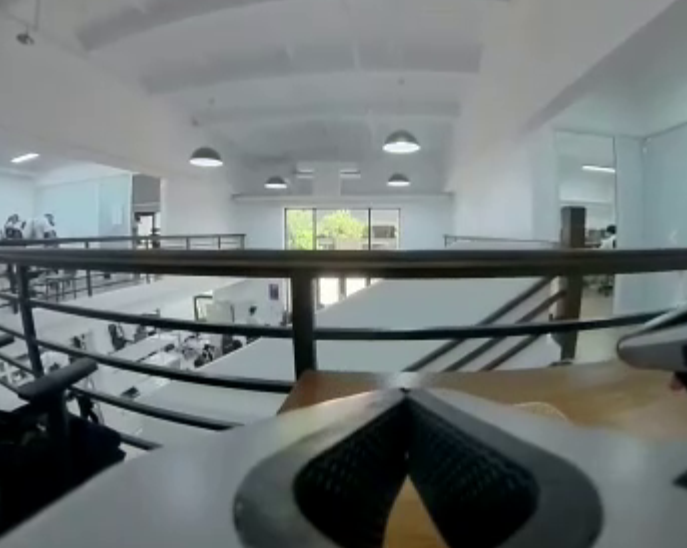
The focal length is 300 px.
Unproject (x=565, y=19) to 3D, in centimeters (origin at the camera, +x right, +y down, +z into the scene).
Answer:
(165.2, -199.7, 145.6)

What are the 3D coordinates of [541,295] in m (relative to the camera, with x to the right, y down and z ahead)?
(1.668, 0.215, 2.233)

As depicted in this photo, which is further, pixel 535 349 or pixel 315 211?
pixel 315 211

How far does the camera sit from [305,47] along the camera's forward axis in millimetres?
3907

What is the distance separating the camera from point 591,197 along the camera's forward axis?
335.4 centimetres

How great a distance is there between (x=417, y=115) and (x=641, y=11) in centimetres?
505.8

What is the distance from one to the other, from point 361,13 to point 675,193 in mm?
4663

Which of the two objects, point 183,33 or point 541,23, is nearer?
point 541,23

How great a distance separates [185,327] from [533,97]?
328.8cm

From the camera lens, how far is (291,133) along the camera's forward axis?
20.087 ft

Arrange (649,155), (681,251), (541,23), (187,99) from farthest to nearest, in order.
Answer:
(187,99)
(649,155)
(541,23)
(681,251)

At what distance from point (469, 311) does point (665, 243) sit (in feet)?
9.813

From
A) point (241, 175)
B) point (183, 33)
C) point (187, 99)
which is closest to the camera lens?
point (183, 33)

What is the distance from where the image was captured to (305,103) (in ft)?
17.948

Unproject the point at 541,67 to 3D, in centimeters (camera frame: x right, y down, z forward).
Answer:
(176.2, -191.3, 200.8)

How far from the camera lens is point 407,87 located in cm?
468.9

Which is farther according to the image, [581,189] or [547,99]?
[581,189]

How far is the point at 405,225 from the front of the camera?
6.218m

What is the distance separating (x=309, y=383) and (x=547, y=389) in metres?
0.548

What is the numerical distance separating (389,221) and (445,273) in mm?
5602

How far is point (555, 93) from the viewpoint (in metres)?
1.859

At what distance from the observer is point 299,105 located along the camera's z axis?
5567 millimetres

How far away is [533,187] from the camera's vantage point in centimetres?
306.1
